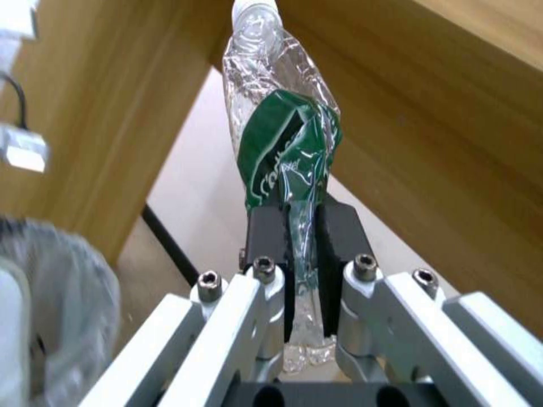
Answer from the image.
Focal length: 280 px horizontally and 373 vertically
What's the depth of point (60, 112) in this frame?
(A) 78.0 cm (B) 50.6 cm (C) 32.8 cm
B
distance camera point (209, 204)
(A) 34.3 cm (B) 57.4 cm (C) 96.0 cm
C
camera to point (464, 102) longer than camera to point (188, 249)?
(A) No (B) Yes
A
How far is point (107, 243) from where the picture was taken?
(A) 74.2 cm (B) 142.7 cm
A
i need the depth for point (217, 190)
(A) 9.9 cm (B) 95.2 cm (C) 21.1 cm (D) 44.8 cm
B
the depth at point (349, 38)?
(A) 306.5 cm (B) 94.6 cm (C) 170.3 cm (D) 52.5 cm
D
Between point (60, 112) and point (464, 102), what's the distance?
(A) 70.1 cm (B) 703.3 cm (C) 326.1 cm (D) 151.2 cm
A
